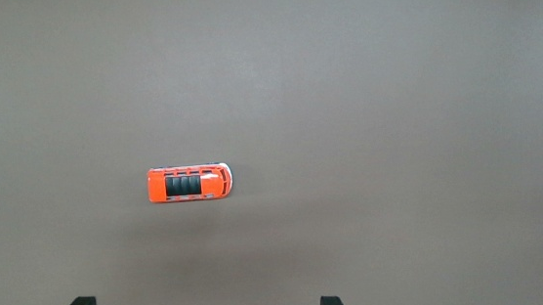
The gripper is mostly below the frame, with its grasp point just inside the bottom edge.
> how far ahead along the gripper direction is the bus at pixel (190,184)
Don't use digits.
Thirty-eight centimetres
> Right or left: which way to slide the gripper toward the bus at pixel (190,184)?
Left
